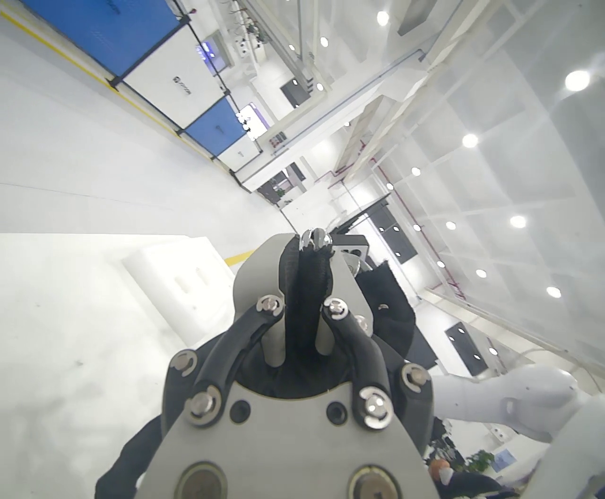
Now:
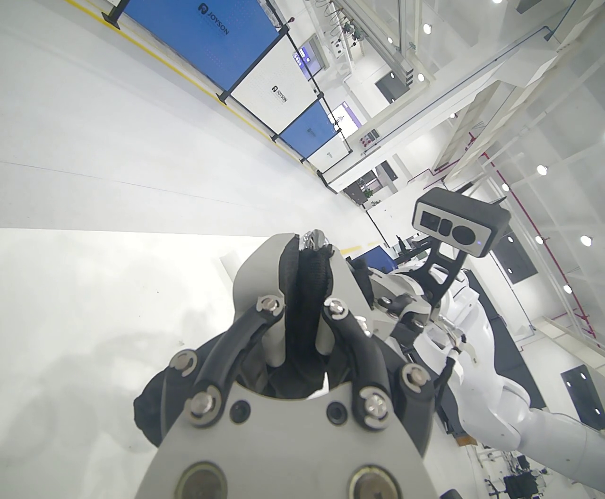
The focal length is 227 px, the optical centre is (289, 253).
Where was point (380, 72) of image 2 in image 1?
[284, 77]
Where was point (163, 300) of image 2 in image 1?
[47, 314]
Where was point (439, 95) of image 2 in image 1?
[336, 104]
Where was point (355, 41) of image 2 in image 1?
[259, 44]
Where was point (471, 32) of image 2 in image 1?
[360, 50]
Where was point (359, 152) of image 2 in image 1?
[270, 153]
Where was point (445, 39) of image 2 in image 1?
[339, 54]
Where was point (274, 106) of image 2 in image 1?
[177, 98]
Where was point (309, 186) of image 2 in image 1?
[222, 185]
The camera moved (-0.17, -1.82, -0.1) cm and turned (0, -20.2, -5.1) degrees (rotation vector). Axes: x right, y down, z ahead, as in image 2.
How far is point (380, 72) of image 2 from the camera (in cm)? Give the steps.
In image 1: (284, 77)
Lens distortion: too large to triangulate
Depth: about 528.5 cm
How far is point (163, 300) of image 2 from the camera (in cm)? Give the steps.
In image 1: (47, 314)
Lens distortion: too large to triangulate
Depth: about 32.3 cm
